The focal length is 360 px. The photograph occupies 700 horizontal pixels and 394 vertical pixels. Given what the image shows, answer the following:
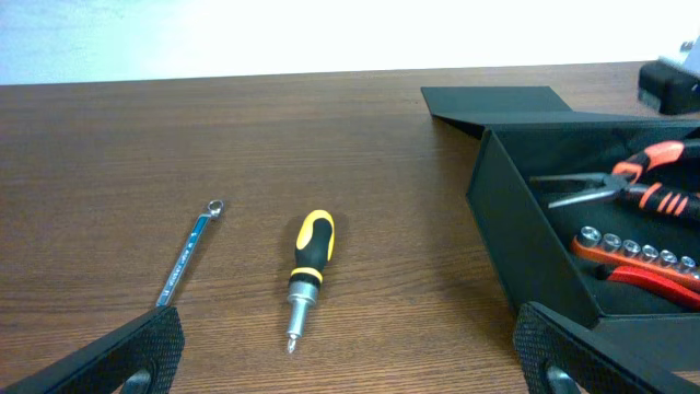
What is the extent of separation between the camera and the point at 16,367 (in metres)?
0.23

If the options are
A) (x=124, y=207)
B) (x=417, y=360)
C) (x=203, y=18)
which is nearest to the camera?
(x=417, y=360)

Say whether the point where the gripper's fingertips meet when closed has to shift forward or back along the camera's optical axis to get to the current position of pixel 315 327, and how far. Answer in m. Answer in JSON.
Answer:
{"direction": "forward", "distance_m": 0.163}

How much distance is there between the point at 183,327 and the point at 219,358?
1.52 inches

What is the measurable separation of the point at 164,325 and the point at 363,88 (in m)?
0.50

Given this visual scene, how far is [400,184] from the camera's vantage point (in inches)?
14.85

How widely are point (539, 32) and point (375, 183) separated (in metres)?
0.43

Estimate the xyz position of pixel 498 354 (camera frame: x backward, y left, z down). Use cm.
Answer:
(-24.6, -10.3, 10.9)

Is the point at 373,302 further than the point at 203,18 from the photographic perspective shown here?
No

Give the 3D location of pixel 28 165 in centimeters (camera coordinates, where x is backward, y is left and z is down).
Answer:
(-39.2, 35.9, -3.6)

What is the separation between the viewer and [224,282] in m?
0.28

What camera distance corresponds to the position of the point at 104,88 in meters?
0.53

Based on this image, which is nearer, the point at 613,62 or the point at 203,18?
the point at 203,18

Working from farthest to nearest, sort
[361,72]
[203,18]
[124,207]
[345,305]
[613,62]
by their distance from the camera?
[613,62] > [361,72] > [203,18] > [124,207] > [345,305]

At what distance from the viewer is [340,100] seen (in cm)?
50.8

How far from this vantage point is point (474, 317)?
0.27 metres

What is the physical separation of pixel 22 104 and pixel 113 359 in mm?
611

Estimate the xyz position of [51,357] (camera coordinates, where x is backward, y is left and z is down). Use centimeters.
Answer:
(-24.0, 20.4, 10.9)

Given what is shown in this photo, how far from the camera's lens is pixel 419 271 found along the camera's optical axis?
0.30 metres

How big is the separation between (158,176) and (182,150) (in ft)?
0.16

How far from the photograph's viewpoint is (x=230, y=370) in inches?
9.26

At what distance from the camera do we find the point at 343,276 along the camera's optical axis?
0.29m

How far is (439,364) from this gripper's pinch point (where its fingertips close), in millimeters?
177

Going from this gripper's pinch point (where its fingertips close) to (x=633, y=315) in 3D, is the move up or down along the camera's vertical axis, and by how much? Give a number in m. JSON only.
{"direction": "down", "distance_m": 0.027}

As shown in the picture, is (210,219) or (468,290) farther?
(210,219)

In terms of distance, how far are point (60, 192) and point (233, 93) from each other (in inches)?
9.89

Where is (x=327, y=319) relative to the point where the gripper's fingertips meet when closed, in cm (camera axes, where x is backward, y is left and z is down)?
(-16.9, 1.6, 5.6)
